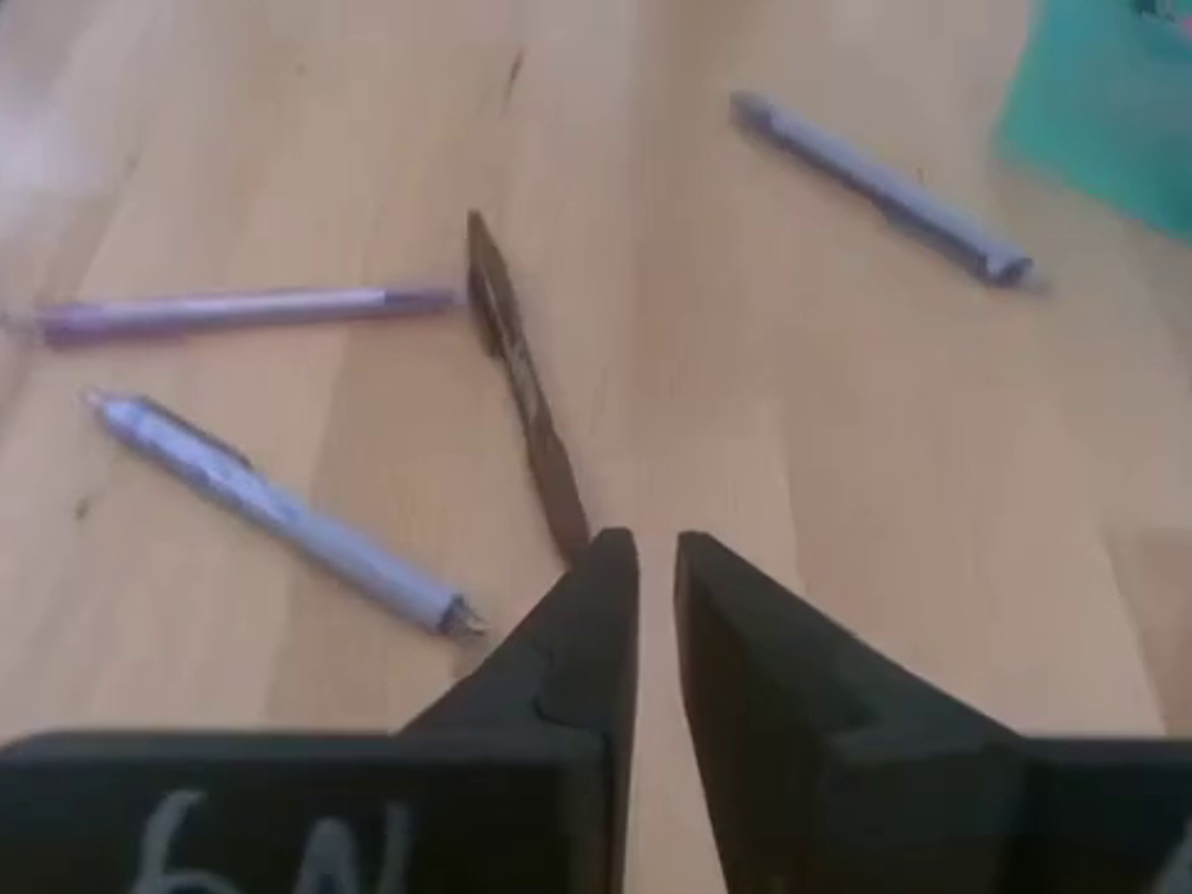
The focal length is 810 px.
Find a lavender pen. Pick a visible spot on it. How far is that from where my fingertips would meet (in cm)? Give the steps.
Where the fingertips would meet: at (664, 582), depth ≈ 10.9 cm
Lavender pen: at (70, 324), depth ≈ 25.8 cm
Ahead = object depth − fingertip depth = 25.8 − 10.9 = 14.9 cm
Right of the fingertips ≈ -17.6 cm
Down from the fingertips ≈ -5.7 cm
Distance = √(ahead² + right² + down²) = √(14.9² + (-17.6)² + (-5.7)²) = 23.8 cm
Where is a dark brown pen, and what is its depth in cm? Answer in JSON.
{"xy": [495, 301], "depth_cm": 27.2}
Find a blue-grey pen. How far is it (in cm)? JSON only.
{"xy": [142, 423], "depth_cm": 23.7}
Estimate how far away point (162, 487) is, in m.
0.237
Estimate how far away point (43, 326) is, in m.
0.259
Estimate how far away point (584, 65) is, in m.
0.345
